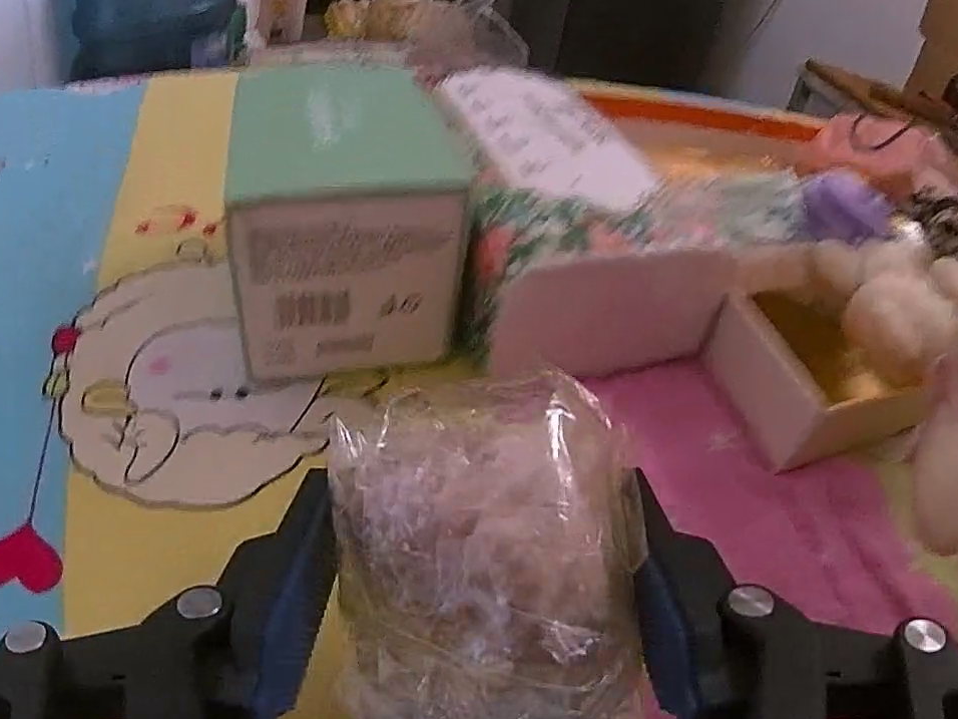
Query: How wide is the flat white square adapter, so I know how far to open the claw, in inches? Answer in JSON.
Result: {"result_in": null}
Query: Can you see the mint-topped carton? Answer in JSON.
Result: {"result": true}
